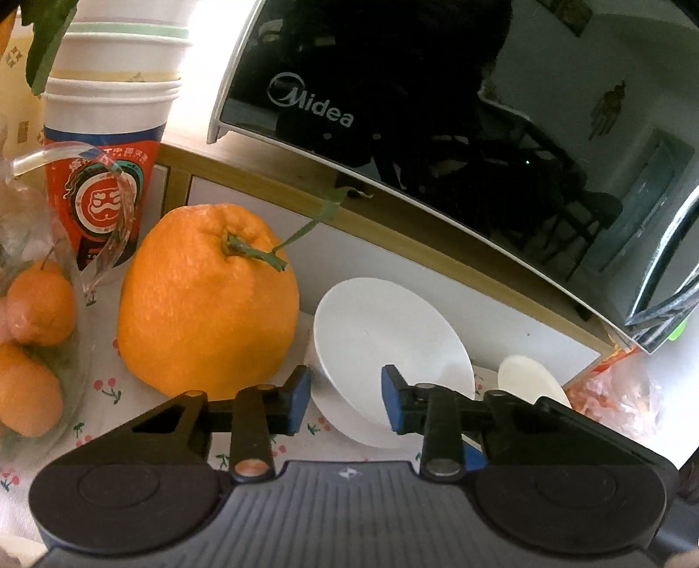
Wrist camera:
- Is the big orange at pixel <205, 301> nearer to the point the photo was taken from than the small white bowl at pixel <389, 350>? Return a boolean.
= true
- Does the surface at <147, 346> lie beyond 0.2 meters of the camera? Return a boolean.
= false
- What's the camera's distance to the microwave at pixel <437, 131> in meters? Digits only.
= 0.144
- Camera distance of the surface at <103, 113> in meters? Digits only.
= 0.105
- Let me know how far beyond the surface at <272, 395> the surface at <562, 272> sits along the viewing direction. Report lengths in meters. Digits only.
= 0.100
